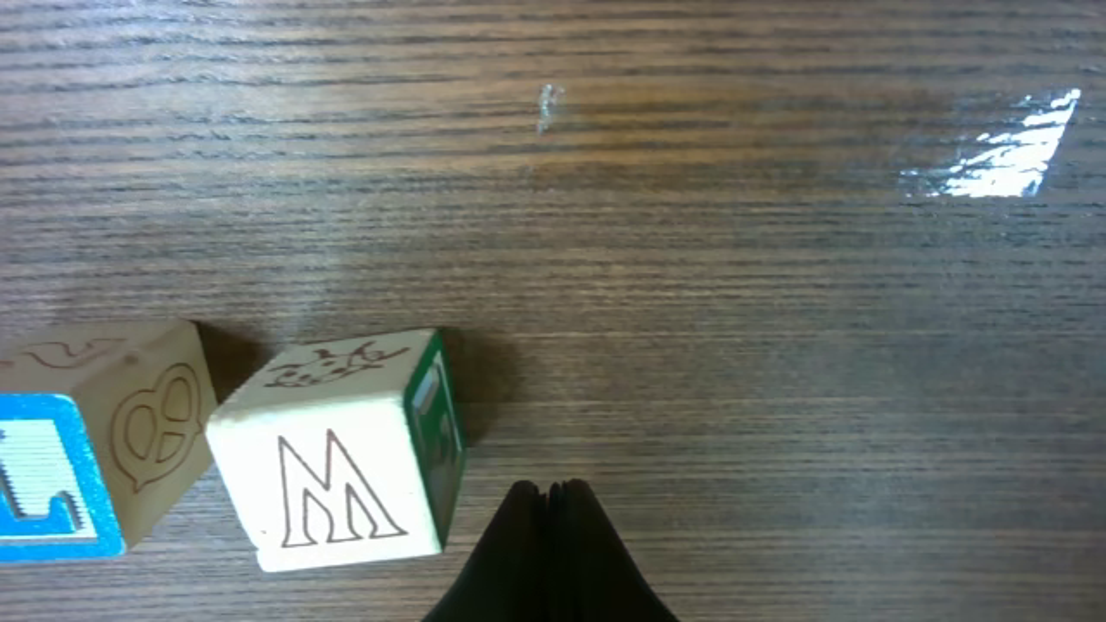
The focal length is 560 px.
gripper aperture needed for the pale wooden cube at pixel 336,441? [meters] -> Around 0.040 meters across.
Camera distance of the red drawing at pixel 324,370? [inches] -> 3.7 inches, roughly.
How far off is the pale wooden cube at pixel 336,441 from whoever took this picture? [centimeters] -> It's about 8.2 centimeters away.
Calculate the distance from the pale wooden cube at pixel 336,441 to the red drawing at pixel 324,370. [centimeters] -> Estimated: 1.6 centimeters.
